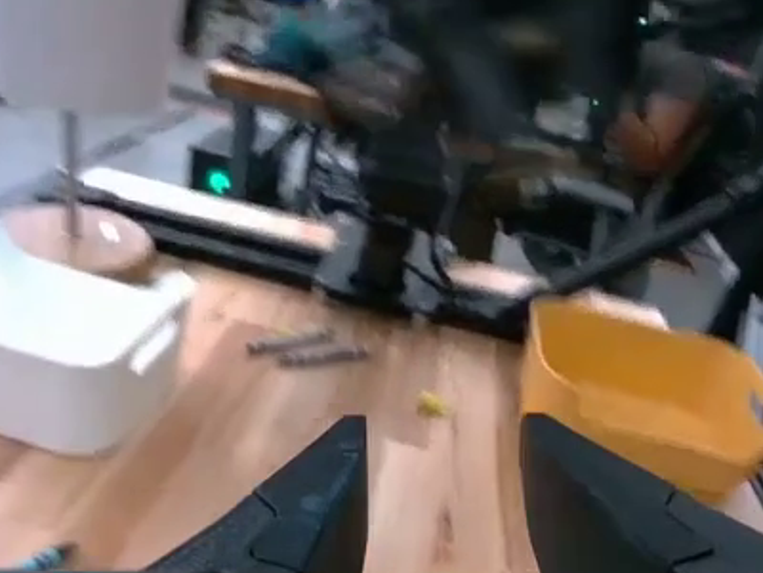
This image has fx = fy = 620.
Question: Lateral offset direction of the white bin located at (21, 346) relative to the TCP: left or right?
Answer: Left

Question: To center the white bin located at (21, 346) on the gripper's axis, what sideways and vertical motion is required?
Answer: 22.8 centimeters left, then 7.1 centimeters down

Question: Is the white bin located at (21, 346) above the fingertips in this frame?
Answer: Yes

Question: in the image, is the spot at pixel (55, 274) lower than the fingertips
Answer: No

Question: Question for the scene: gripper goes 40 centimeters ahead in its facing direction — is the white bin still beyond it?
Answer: No

